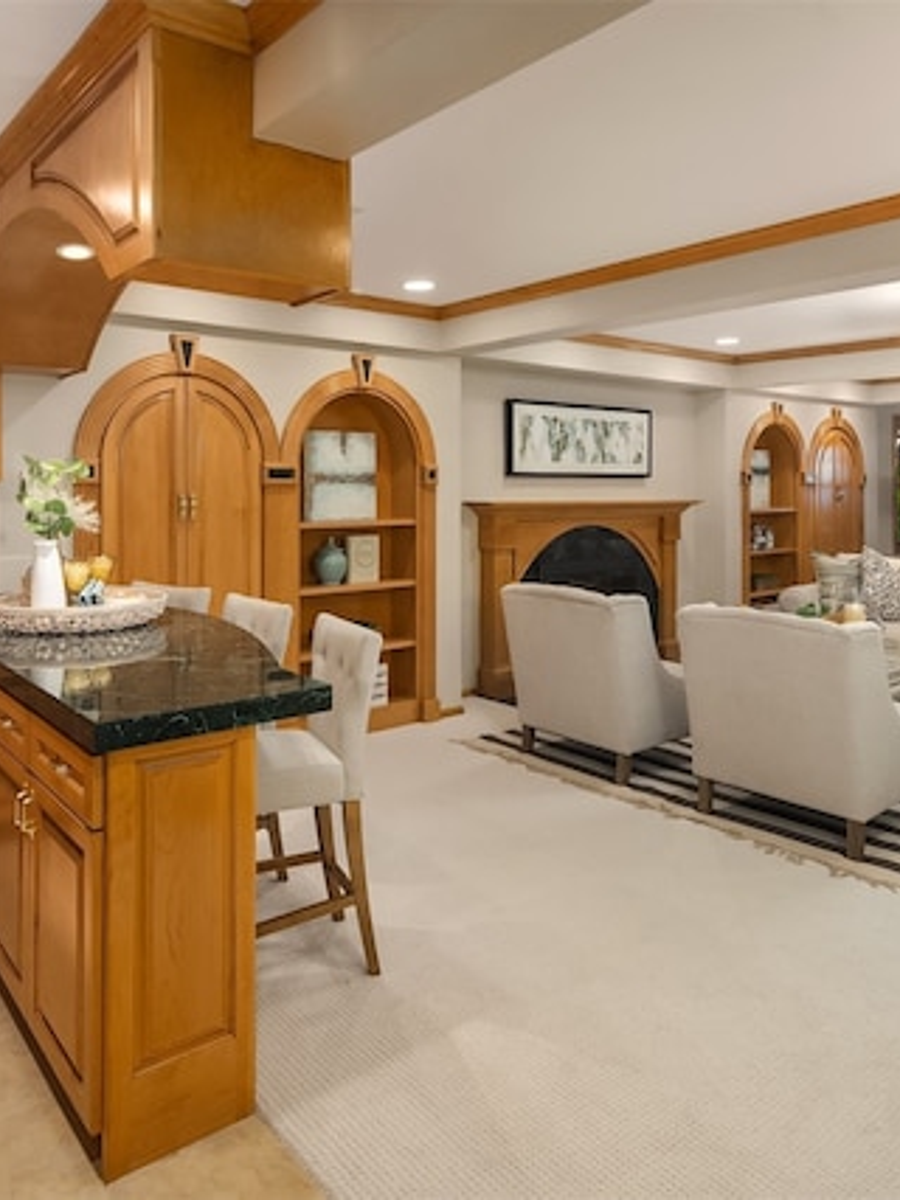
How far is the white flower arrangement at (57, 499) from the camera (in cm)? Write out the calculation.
Edge pixels: (57, 458), (57, 541)
Physical size ~ 27.2 cm
Apparent size = 541 - 458 = 83 px
Focal length ~ 970 px
Depth = focal length * physical size / apparent size = 970 * 27.2 / 83 = 317.9 cm
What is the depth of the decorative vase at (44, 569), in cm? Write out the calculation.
Edge pixels: (47, 539), (46, 610)
Physical size ~ 22.7 cm
Apparent size = sqrt((47 - 46)**2 + (610 - 539)**2) = 71 px
Depth = focal length * physical size / apparent size = 970 * 22.7 / 71 = 310.1 cm
